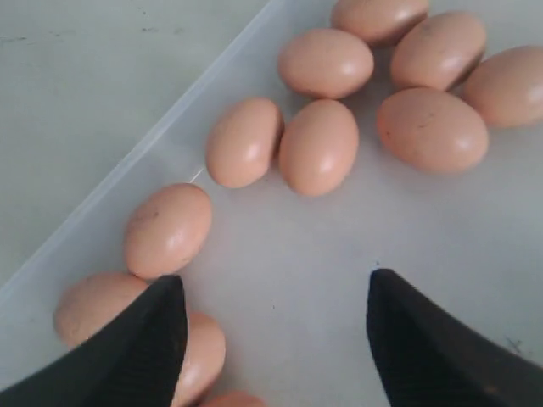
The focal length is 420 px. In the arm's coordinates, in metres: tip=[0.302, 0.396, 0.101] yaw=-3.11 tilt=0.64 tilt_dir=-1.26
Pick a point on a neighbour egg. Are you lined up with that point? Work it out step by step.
Neighbour egg: pixel (319, 143)
Spot straight below the gripper: (311, 300)
Offset right in the picture ≈ 0.008 m
Offset up in the picture ≈ 0.080 m
Picture right, in the arm's axes = (cos(yaw), sin(yaw)) = (cos(-3.11), sin(-3.11)) = (-1.000, -0.032)
Picture up, in the arm's axes = (-sin(yaw), cos(yaw)) = (0.032, -1.000)
Move = offset right × picture right + offset up × picture up = 0.008 × (-1.000, -0.032) + 0.080 × (0.032, -1.000) = (-0.005, -0.080) m
Target = tip + move = (0.302, 0.396) + (-0.005, -0.080) = (0.297, 0.316) m
Distance to move = √((-0.005)² + (-0.080)²) = 0.080 m
Lined up (within 0.02 m)? 0.080 ≥ 0.02, so no
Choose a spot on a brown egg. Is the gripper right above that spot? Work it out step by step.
Brown egg: pixel (327, 63)
Spot straight below the gripper: (311, 300)
Offset right in the picture ≈ 0.012 m
Offset up in the picture ≈ 0.133 m
Picture right, in the arm's axes = (cos(yaw), sin(yaw)) = (cos(-3.11), sin(-3.11)) = (-1.000, -0.032)
Picture up, in the arm's axes = (-sin(yaw), cos(yaw)) = (0.032, -1.000)
Move = offset right × picture right + offset up × picture up = 0.012 × (-1.000, -0.032) + 0.133 × (0.032, -1.000) = (-0.008, -0.133) m
Target = tip + move = (0.302, 0.396) + (-0.008, -0.133) = (0.294, 0.263) m
Distance to move = √((-0.008)² + (-0.133)²) = 0.133 m
Lined up (within 0.02 m)? 0.133 ≥ 0.02, so no
